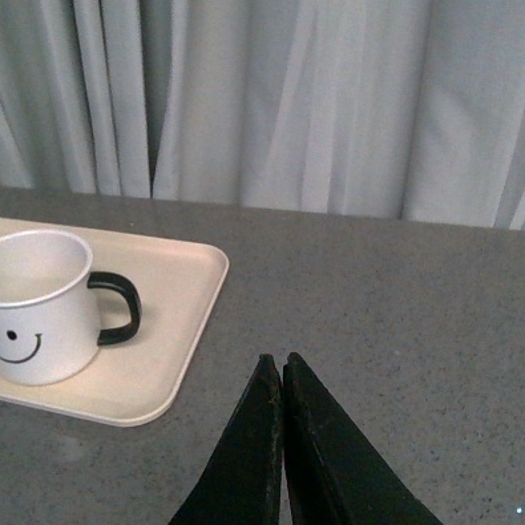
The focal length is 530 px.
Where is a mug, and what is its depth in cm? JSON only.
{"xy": [27, 283], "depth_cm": 43.9}
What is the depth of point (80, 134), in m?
0.631
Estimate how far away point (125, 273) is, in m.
0.527
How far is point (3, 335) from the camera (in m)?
0.363
